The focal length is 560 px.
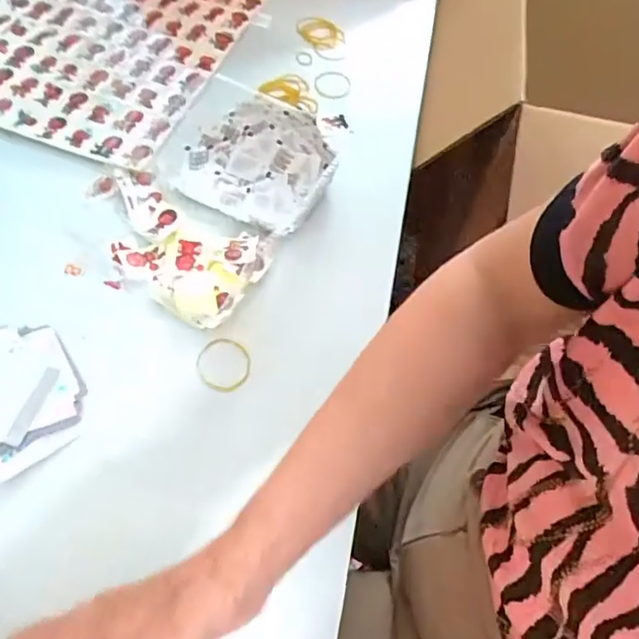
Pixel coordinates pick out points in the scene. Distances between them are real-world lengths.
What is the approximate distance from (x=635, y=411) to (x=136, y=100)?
539 millimetres

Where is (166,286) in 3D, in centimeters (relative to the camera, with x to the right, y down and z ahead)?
(-12.5, -2.7, 46.0)

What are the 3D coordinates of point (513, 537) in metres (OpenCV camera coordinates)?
(0.109, 0.123, 0.316)

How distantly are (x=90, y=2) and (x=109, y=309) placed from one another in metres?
0.427

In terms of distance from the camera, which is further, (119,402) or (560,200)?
(119,402)

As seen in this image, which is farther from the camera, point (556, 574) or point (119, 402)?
point (119, 402)

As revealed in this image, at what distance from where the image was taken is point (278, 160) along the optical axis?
1.739 ft

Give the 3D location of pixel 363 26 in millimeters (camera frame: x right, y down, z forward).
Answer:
(62, -409, 784)

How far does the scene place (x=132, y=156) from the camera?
21.27 inches

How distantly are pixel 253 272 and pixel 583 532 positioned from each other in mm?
309

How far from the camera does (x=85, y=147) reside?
0.541m

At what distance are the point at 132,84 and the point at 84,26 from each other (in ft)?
0.341

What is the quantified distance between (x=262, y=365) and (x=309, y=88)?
0.342 meters

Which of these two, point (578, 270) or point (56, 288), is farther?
point (56, 288)

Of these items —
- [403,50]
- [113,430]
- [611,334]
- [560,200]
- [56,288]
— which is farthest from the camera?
[403,50]

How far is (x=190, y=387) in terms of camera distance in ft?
1.416

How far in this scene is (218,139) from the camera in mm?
544

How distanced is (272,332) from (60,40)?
42.0cm

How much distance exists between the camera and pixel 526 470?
1.088 ft

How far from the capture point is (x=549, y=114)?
1.675ft

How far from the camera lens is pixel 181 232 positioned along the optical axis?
492 millimetres

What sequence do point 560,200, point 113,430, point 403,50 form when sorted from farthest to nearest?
point 403,50 > point 113,430 > point 560,200

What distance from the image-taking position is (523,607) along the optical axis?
288 mm
